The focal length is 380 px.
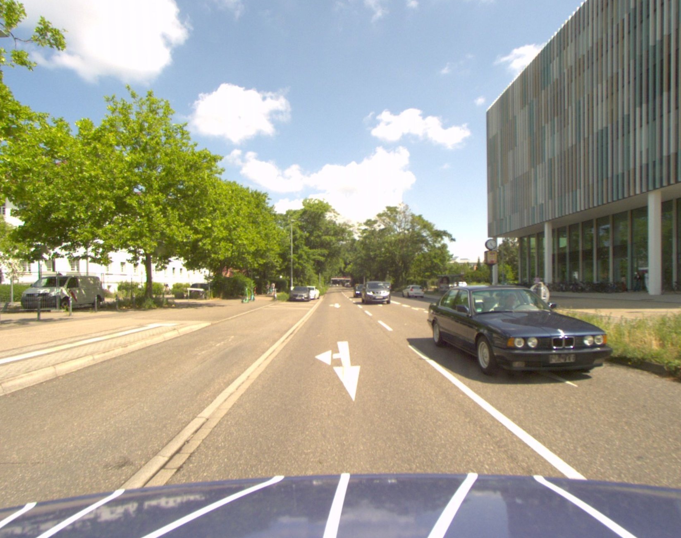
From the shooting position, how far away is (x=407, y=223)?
74504 mm

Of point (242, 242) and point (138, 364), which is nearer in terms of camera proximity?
point (138, 364)

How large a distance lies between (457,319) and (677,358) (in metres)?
3.36

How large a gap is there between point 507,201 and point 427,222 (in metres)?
16.1

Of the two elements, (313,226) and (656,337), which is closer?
(656,337)

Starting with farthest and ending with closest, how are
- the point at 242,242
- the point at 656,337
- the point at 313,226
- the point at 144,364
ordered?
1. the point at 313,226
2. the point at 242,242
3. the point at 144,364
4. the point at 656,337

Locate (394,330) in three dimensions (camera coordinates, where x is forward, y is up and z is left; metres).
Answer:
(12.64, -2.08, -1.84)

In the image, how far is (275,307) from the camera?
2629 cm

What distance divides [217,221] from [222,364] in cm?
1451

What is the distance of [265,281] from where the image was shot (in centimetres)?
5435

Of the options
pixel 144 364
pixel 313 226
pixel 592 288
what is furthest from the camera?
pixel 313 226

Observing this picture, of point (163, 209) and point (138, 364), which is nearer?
point (138, 364)

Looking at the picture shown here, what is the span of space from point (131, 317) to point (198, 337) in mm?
7047

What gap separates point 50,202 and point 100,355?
1263 cm

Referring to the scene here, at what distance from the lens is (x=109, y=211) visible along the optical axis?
17.5 m

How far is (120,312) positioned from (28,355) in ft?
40.5

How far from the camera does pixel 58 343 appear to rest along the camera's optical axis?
9316 mm

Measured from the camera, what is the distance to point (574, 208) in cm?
3793

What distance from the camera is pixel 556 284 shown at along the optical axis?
41.8 metres

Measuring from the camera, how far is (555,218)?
4098cm

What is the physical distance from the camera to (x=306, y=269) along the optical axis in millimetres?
42970

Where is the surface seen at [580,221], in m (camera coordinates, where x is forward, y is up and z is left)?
(43.17, 5.38, -27.60)

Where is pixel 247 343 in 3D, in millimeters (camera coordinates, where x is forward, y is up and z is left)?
(10702, -2127, 2637)
